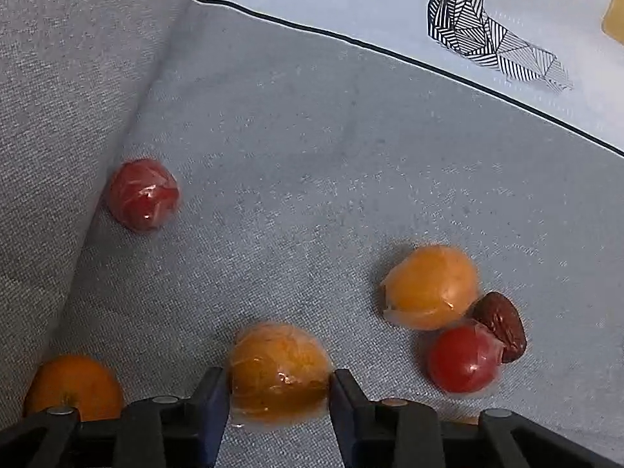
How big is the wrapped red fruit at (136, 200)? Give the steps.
True span ≈ 3.2 cm
Edges: (117, 221), (166, 168)
Apparent span = √((166 − 117)² + (221 − 168)²) = 72 px
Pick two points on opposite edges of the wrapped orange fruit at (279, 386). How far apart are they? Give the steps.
True span ≈ 3.5 cm
Edges: (279, 323), (279, 425)
Apparent span = 425 − 323 = 102 px
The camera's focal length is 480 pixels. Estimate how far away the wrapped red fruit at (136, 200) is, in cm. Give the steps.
Distance from the camera = focal length × true span ÷ apparent span = 480 × 3.2 ÷ 72 = 21.3 cm
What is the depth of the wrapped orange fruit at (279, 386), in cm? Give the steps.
Distance from the camera = focal length × true span ÷ apparent span = 480 × 3.5 ÷ 102 = 16.5 cm
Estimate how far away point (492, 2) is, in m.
0.312
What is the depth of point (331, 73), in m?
0.271
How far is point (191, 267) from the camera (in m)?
0.211
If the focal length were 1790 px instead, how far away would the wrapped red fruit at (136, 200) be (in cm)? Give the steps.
Distance from the camera = focal length × true span ÷ apparent span = 1790 × 3.2 ÷ 72 = 79.6 cm
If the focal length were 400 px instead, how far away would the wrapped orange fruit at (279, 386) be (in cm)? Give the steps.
Distance from the camera = focal length × true span ÷ apparent span = 400 × 3.5 ÷ 102 = 13.7 cm
